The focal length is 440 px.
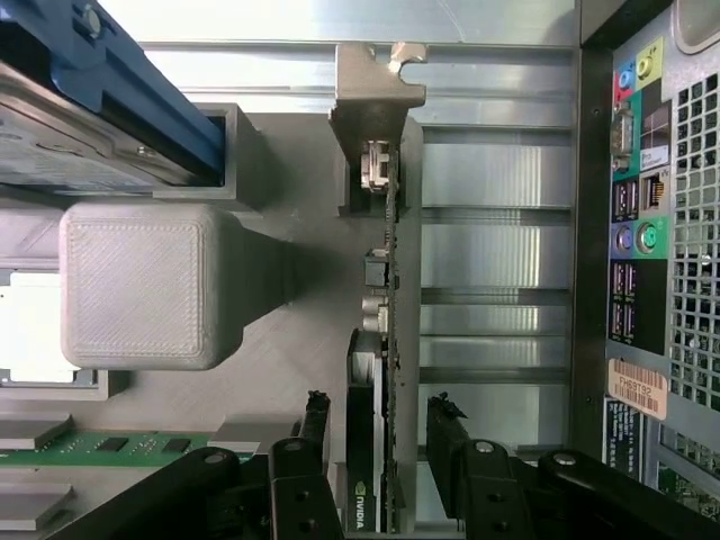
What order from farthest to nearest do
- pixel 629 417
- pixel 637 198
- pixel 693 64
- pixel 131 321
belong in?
pixel 629 417, pixel 637 198, pixel 693 64, pixel 131 321

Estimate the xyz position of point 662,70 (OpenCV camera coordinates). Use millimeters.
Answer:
(117, -79, 170)

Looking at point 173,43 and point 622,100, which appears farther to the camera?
point 173,43

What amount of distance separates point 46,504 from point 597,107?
314mm

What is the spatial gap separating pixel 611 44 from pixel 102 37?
0.202 m

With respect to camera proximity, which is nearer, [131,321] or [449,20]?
[131,321]

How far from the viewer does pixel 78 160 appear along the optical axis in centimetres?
13.6

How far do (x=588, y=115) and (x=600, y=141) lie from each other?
0.013 m

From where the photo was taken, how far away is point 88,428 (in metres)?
0.214

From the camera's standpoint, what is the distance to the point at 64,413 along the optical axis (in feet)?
0.697

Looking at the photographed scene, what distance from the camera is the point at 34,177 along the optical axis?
0.163 m

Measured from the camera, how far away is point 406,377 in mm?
217

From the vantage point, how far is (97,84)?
0.307 feet

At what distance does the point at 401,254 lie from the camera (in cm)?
21.5

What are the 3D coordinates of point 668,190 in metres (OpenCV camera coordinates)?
(0.117, -0.032, 0.166)

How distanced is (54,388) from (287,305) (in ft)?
0.371

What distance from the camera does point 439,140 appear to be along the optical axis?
0.721 ft
